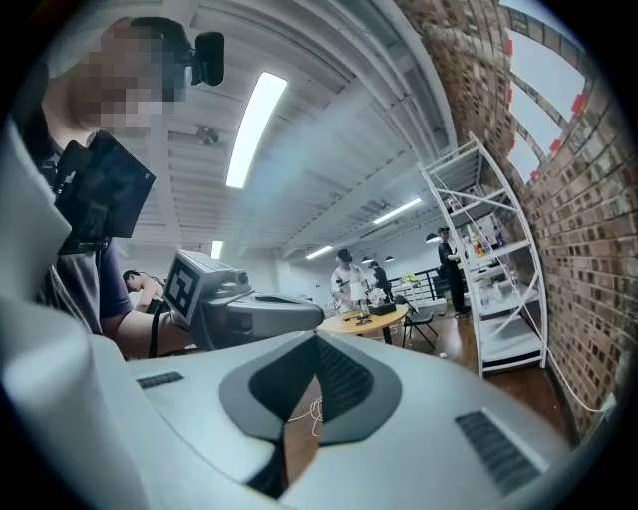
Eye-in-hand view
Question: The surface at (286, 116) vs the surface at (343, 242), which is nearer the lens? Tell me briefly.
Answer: Should be the surface at (286, 116).

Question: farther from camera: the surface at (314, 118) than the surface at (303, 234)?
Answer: nope

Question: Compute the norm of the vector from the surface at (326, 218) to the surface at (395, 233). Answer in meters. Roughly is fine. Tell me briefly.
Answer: ~2.4 m

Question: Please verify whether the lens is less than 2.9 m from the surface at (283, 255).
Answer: nope

